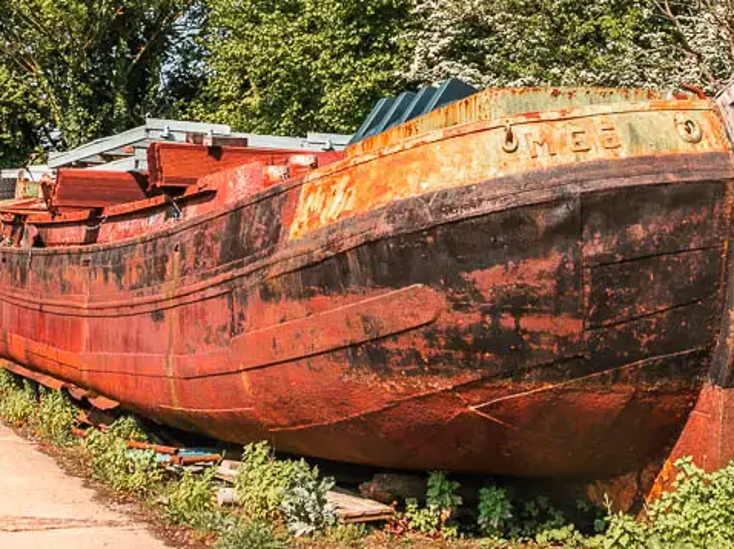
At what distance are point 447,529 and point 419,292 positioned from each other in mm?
1492

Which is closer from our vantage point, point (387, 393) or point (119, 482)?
point (387, 393)

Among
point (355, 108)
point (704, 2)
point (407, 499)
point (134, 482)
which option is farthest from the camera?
point (355, 108)

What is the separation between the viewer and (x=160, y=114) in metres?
33.3

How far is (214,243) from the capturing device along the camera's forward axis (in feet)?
25.7

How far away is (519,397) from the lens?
635 cm

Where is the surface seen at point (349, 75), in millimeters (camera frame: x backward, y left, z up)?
(-22840, 317, 3576)

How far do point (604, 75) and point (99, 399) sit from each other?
32.9ft

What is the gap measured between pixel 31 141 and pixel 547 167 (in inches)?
1098

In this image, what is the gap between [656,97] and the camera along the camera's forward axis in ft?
20.6

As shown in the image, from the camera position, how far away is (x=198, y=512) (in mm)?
7586

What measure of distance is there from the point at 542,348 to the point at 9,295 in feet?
28.7

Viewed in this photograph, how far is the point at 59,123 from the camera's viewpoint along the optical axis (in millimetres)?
31405

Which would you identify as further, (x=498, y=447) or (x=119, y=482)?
(x=119, y=482)

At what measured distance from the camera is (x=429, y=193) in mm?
6259

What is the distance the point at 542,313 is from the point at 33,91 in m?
27.6

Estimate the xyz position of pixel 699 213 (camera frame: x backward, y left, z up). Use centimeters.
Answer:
(-603, -155, 29)

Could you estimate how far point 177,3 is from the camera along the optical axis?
3214cm

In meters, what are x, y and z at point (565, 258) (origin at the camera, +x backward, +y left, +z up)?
(-6.03, -0.93, 0.08)

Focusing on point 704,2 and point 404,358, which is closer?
point 404,358

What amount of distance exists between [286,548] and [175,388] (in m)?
1.98

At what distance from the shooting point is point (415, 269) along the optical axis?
20.8 ft

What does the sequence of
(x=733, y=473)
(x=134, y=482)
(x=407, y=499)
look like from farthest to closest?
(x=134, y=482) > (x=407, y=499) > (x=733, y=473)
